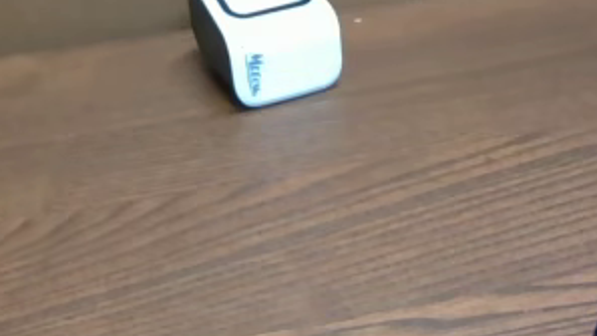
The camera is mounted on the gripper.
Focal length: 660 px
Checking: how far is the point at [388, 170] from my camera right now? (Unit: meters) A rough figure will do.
0.42
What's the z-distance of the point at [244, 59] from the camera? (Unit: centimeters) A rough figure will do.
46
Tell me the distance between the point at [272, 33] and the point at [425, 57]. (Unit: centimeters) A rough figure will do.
14
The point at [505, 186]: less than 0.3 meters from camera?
No
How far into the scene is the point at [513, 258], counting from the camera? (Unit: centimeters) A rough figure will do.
35
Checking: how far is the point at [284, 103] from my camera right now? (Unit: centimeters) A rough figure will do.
49
